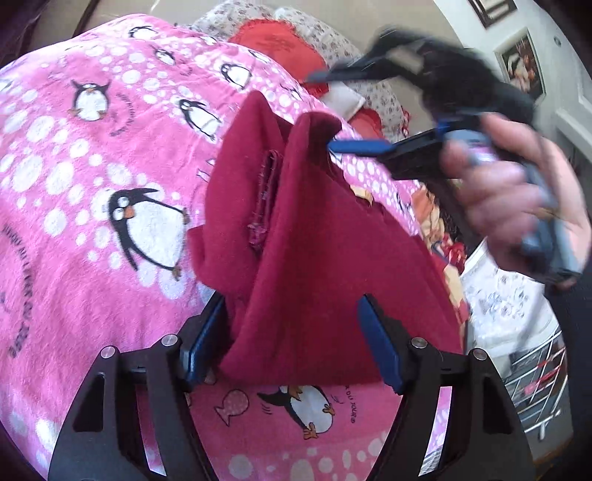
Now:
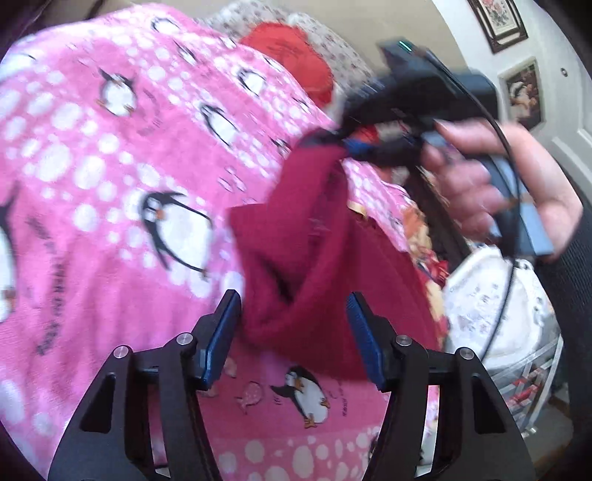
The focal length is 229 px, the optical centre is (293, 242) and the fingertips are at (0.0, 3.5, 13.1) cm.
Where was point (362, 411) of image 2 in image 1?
[375, 416]
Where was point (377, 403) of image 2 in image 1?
[393, 406]
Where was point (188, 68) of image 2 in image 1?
[166, 68]
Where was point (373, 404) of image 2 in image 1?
[389, 406]
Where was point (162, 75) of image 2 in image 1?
[137, 78]
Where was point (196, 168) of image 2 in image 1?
[172, 163]
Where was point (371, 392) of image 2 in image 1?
[386, 393]
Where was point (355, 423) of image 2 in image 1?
[367, 430]
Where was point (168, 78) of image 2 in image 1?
[143, 80]
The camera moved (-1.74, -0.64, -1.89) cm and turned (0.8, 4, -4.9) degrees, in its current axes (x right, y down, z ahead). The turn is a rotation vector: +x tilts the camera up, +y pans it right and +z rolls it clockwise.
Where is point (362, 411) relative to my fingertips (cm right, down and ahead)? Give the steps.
In image 1: (375, 416)
Lens distortion: significant, but it mostly cancels in the depth
Without the rotation = (375, 416) rotated by (-0.8, -4, 4.9) degrees = (343, 423)
Parallax in x = 343 − 362 = -19 px
Pixels from centre = 343 − 293 = 50 px
Depth = (focal length × move right − pixels from centre × move ahead) / parallax = (229 × (-1.74) − 50 × (-1.89)) / (-19) = (-398.46 − (-94.5)) / (-19) = -303.96 / (-19) = 16.0 cm
Right of the camera ≈ 6.3 cm
Down from the camera ≈ 15.6 cm
Offset = (right, down, depth) − fingertips = (6.3, 15.6, 16.0) − (0.0, 3.5, 13.1) = (6.3, 12.1, 2.9) cm
Would the fingertips close on that exact spot? no
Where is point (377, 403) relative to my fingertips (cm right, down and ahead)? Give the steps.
In image 1: (393, 406)
Lens distortion: significant, but it mostly cancels in the depth
Without the rotation = (393, 406) rotated by (-0.8, -4, 4.9) degrees = (361, 414)
Parallax in x = 361 − 377 = -16 px
Pixels from centre = 361 − 293 = 68 px
Depth = (focal length × move right − pixels from centre × move ahead) / parallax = (229 × (-1.74) − 68 × (-1.89)) / (-16) = (-398.46 − (-128.52)) / (-16) = -269.94 / (-16) = 16.9 cm
Right of the camera ≈ 8.1 cm
Down from the camera ≈ 15.6 cm
Offset = (right, down, depth) − fingertips = (8.1, 15.6, 16.9) − (0.0, 3.5, 13.1) = (8.1, 12.1, 3.8) cm
Would the fingertips close on that exact spot? no
